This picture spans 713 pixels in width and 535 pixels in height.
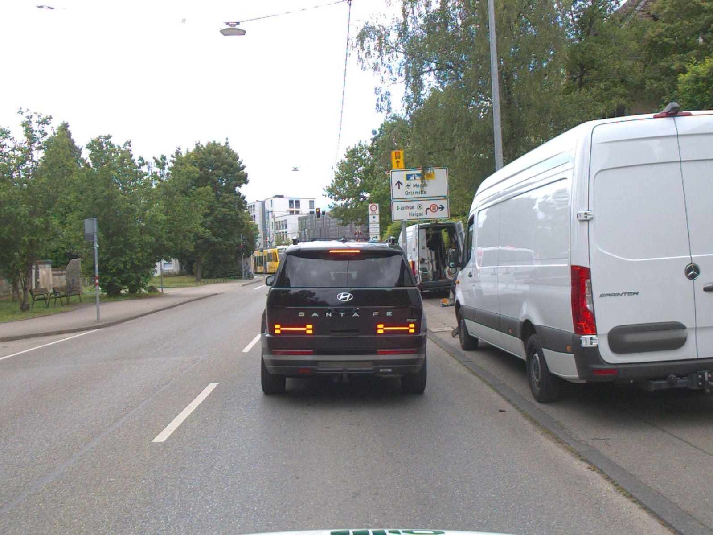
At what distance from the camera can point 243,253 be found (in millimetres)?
70200

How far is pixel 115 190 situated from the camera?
3288 centimetres

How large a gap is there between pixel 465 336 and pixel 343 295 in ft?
17.5

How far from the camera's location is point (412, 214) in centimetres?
2518

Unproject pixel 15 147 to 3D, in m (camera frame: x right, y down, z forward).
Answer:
(-11.76, -3.96, 24.73)

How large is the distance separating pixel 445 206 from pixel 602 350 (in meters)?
19.1

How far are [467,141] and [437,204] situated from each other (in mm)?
3701

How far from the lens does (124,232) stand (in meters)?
34.3

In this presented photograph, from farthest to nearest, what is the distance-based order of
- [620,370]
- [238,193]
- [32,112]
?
[238,193]
[32,112]
[620,370]

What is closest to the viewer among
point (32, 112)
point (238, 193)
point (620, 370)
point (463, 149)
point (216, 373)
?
point (620, 370)

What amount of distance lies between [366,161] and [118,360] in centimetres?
5656

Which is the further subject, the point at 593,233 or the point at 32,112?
the point at 32,112

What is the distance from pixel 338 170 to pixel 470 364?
57.6m

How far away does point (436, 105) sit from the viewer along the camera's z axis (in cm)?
2420

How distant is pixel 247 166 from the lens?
6209 centimetres

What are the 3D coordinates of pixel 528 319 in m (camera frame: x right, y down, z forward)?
(1.86, 0.54, 7.81)

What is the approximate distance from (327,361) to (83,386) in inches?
142

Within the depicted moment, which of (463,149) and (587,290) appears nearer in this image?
(587,290)

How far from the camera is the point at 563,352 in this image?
263 inches

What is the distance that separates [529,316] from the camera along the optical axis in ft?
25.6

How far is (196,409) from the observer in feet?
24.1

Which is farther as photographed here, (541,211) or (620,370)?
(541,211)

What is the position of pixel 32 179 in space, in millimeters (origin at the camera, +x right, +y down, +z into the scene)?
(-10854, -2802, 24016)
